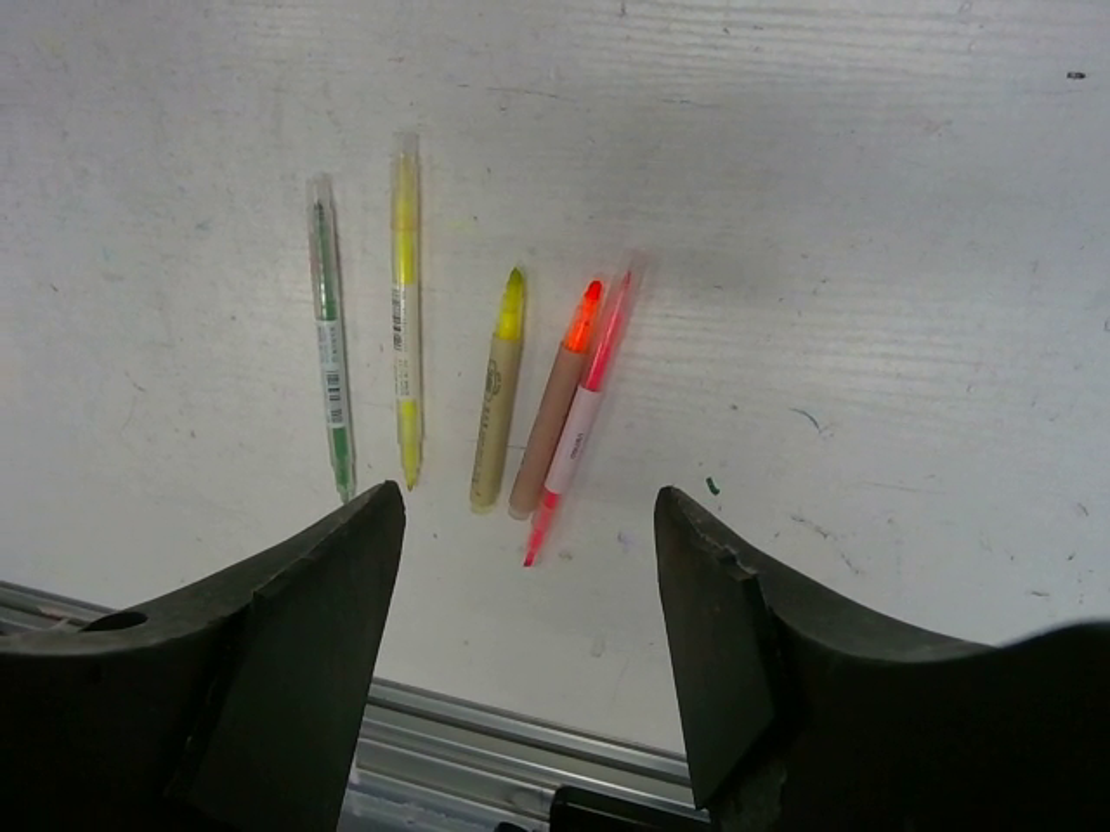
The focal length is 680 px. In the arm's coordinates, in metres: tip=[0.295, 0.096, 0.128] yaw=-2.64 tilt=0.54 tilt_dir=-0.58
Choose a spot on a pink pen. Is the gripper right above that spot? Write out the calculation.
Pink pen: pixel (587, 397)
Spot straight below the gripper: (625, 351)
Offset right in the image ≈ -0.012 m
Offset up in the image ≈ -0.017 m
Image right, in the arm's axes = (cos(yaw), sin(yaw)) = (cos(-2.64), sin(-2.64)) = (-0.877, -0.481)
Image up, in the arm's axes = (-sin(yaw), cos(yaw)) = (0.481, -0.877)
Move = offset right × image right + offset up × image up = -0.012 × (-0.877, -0.481) + (-0.017) × (0.481, -0.877) = (0.002, 0.021) m
Goal = tip + move = (0.295, 0.096) + (0.002, 0.021) = (0.297, 0.117) m
Distance to move = √(0.002² + 0.021²) = 0.021 m
Lined up (within 0.02 m)? 0.021 ≥ 0.02, so no
